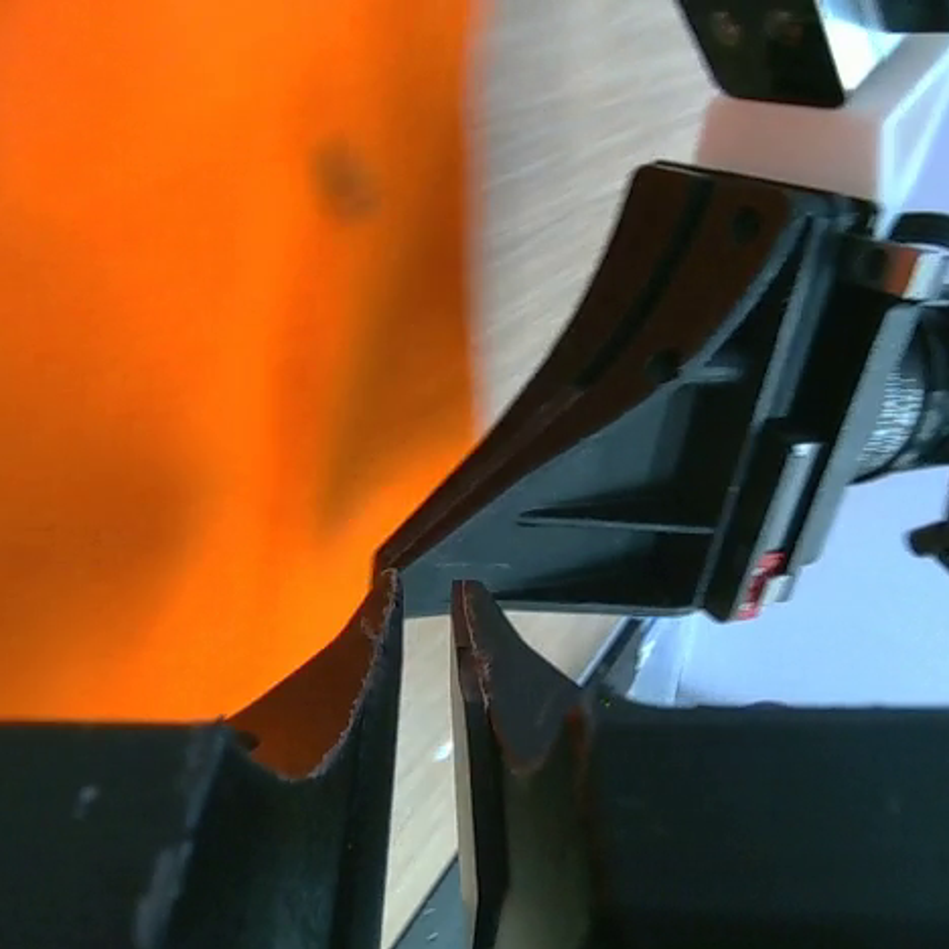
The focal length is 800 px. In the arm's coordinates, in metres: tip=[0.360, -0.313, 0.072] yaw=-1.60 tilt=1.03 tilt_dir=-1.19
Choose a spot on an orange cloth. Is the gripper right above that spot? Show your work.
Orange cloth: pixel (132, 343)
Going straight down, the gripper lands at: (188, 492)
Offset right in the picture ≈ -0.007 m
Offset up in the picture ≈ 0.038 m
Picture right, in the arm's axes = (cos(yaw), sin(yaw)) = (cos(-1.60), sin(-1.60)) = (-0.029, -1.000)
Picture up, in the arm's axes = (-sin(yaw), cos(yaw)) = (1.000, -0.029)
Move = offset right × picture right + offset up × picture up = -0.007 × (-0.029, -1.000) + 0.038 × (1.000, -0.029) = (0.038, 0.006) m
New position = tip + move = (0.360, -0.313) + (0.038, 0.006) = (0.398, -0.307) m
Distance to move = √(0.038² + 0.006²) = 0.038 m
Lined up (within 0.02 m)? 0.038 ≥ 0.02, so no
